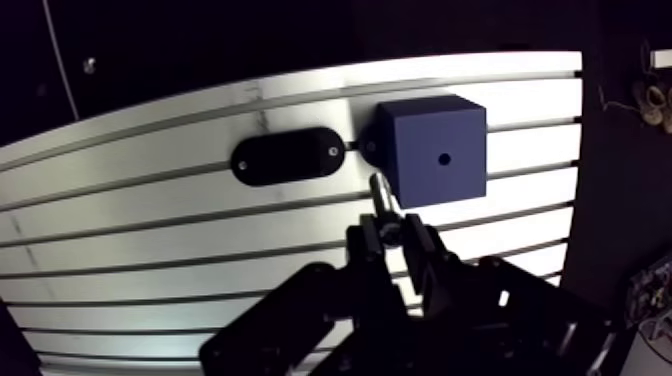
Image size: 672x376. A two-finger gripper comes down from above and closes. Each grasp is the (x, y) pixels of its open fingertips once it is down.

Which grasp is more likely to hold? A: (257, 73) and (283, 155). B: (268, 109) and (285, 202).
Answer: B

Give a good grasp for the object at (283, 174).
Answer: [[275, 108], [296, 199]]

